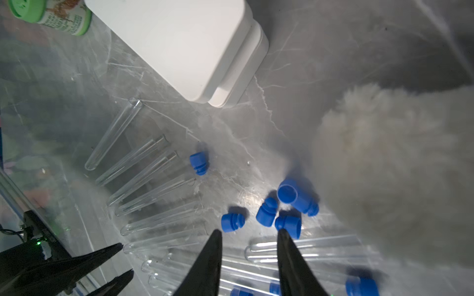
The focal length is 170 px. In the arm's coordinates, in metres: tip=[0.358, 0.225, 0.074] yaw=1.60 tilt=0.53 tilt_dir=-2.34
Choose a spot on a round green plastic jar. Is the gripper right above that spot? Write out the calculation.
Round green plastic jar: at (66, 15)
Spot straight below the gripper: (270, 199)
Offset right in the picture ≈ -0.250 m
Offset up in the picture ≈ 0.183 m
Picture right, in the arm's axes = (cos(yaw), sin(yaw)) = (cos(1.60), sin(1.60)) = (-0.029, 1.000)
Picture up, in the arm's axes = (-sin(yaw), cos(yaw)) = (-1.000, -0.029)
Move = offset right · picture right + offset up · picture up = -0.250 · (-0.029, 1.000) + 0.183 · (-1.000, -0.029) = (-0.176, -0.255) m
Goal = tip + move = (0.358, 0.225) + (-0.176, -0.255) = (0.182, -0.030) m
Length of the move = √((-0.176)² + (-0.255)²) = 0.310 m
Lined up (within 0.02 m)? 0.310 ≥ 0.02, so no
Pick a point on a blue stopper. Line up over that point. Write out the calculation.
Blue stopper: at (267, 211)
Spot straight below the gripper: (270, 199)
Offset right in the picture ≈ 0.000 m
Offset up in the picture ≈ -0.008 m
Picture right, in the arm's axes = (cos(yaw), sin(yaw)) = (cos(1.60), sin(1.60)) = (-0.029, 1.000)
Picture up, in the arm's axes = (-sin(yaw), cos(yaw)) = (-1.000, -0.029)
Move = offset right · picture right + offset up · picture up = 0.000 · (-0.029, 1.000) + (-0.008) · (-1.000, -0.029) = (0.008, 0.000) m
Goal = tip + move = (0.358, 0.225) + (0.008, 0.000) = (0.366, 0.225) m
Length of the move = √(0.008² + 0.000²) = 0.008 m
Already lined up (within 0.02 m)? 0.008 < 0.02, so yes
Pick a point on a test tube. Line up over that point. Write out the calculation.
Test tube: at (134, 105)
Spot straight below the gripper: (270, 199)
Offset right in the picture ≈ -0.176 m
Offset up in the picture ≈ 0.084 m
Picture right, in the arm's axes = (cos(yaw), sin(yaw)) = (cos(1.60), sin(1.60)) = (-0.029, 1.000)
Picture up, in the arm's axes = (-sin(yaw), cos(yaw)) = (-1.000, -0.029)
Move = offset right · picture right + offset up · picture up = -0.176 · (-0.029, 1.000) + 0.084 · (-1.000, -0.029) = (-0.079, -0.178) m
Goal = tip + move = (0.358, 0.225) + (-0.079, -0.178) = (0.279, 0.047) m
Length of the move = √((-0.079)² + (-0.178)²) = 0.195 m
Already lined up (within 0.02 m)? 0.195 ≥ 0.02, so no
